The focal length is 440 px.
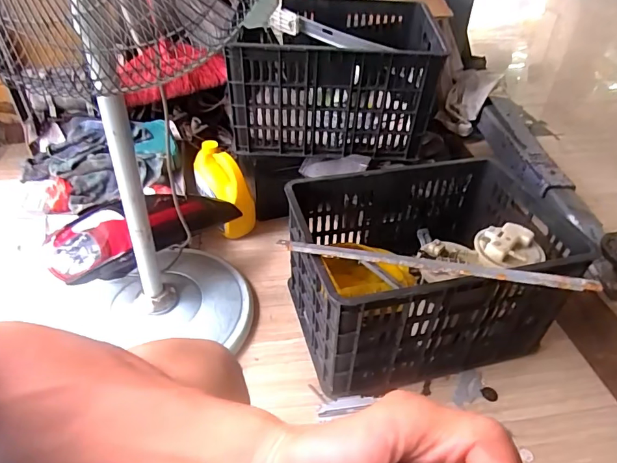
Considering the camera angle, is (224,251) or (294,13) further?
(224,251)

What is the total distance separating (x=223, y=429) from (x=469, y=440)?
11.1 centimetres

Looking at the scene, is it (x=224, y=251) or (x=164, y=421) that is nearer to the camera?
(x=164, y=421)

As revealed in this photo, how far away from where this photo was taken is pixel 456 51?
176.4cm

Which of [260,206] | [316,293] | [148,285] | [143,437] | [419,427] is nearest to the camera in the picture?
[419,427]

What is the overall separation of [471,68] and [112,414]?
183.6 cm

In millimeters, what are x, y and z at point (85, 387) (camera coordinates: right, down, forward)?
(-124, 87, 244)

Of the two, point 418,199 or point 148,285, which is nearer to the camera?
point 148,285

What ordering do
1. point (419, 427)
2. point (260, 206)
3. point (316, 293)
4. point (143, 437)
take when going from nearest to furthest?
point (419, 427)
point (143, 437)
point (316, 293)
point (260, 206)

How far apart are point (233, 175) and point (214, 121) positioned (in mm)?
438

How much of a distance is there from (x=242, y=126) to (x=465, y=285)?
0.63m

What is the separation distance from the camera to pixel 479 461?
0.16 m

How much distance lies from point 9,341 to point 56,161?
91.1 centimetres

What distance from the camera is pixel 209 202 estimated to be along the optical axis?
99.6 cm

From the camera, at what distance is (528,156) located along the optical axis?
4.455 feet

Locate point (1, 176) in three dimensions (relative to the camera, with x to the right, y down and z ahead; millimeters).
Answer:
(-908, -163, 1298)

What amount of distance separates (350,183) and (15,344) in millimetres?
714

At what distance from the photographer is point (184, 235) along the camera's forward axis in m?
0.93

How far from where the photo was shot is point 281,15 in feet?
3.36

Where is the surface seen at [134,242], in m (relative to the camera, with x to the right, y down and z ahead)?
(-0.317, 0.019, 0.798)

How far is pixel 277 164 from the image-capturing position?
3.742 ft

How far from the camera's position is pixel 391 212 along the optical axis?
1025mm

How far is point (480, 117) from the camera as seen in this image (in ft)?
5.41
